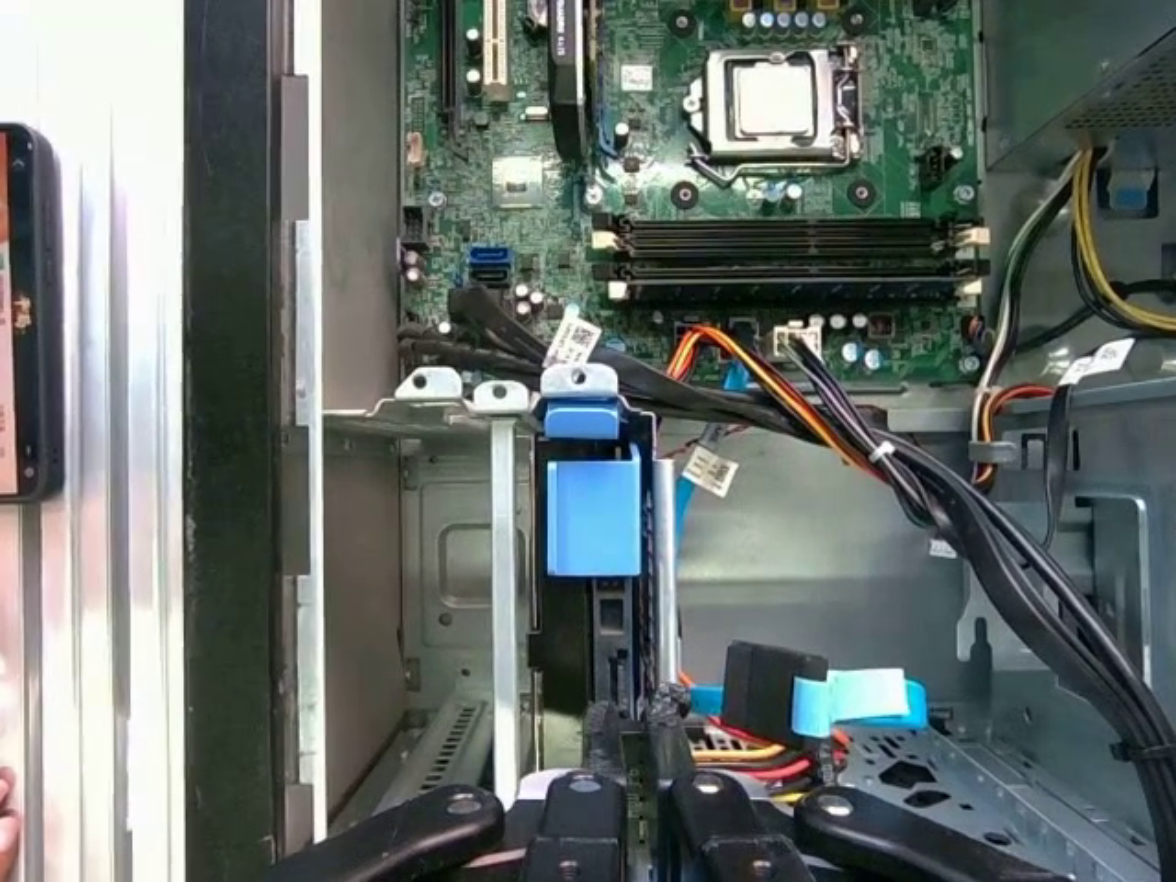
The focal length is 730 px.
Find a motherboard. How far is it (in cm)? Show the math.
Location: (658, 166)
Endpoints: (405, 192), (978, 192)
Apparent span = 978 - 405 = 573 px
Actual span ≈ 24.3 cm
Depth = focal length × actual span / apparent span = 730 × 24.3 / 573 = 31.0 cm
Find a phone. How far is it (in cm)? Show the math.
Location: (30, 219)
Endpoints: (32, 129), (32, 500)
Apparent span = 500 - 129 = 371 px
Actual span ≈ 16.3 cm
Depth = focal length × actual span / apparent span = 730 × 16.3 / 371 = 32.1 cm
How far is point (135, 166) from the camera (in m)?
0.328
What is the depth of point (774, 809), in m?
0.108
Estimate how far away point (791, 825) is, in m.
0.104
